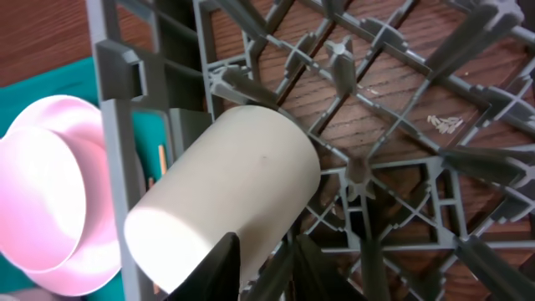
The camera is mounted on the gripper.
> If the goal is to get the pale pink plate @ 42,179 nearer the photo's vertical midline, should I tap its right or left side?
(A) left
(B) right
A
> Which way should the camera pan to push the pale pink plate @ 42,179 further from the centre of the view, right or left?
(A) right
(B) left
A
